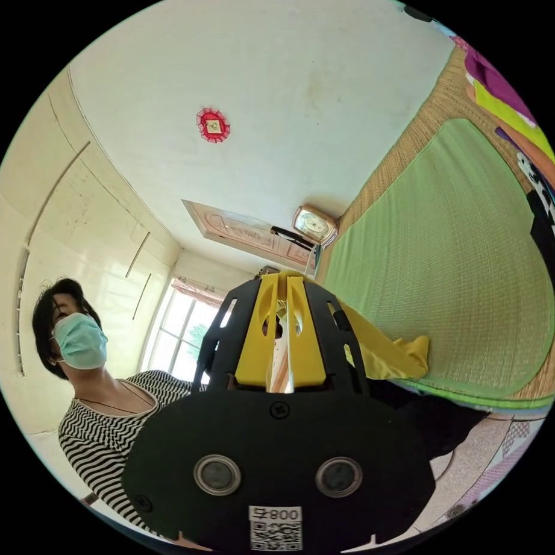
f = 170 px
Is the spot at pixel (233, 423) or the spot at pixel (147, 209) the nearer one? Answer: spot at pixel (233, 423)
From the camera's viewpoint, is the spot at pixel (141, 312) closer in than the spot at pixel (194, 228)? Answer: no
Let me know the depth of the spot at pixel (243, 255). Measure in m. No need to be exact. Answer: 2.8
quick q: the spot at pixel (316, 213) farther from cam than the spot at pixel (356, 257)? Answer: yes
Could you work out the distance between the spot at pixel (233, 423) and the spot at pixel (356, 257), in m? No need to be exact. Answer: 0.8
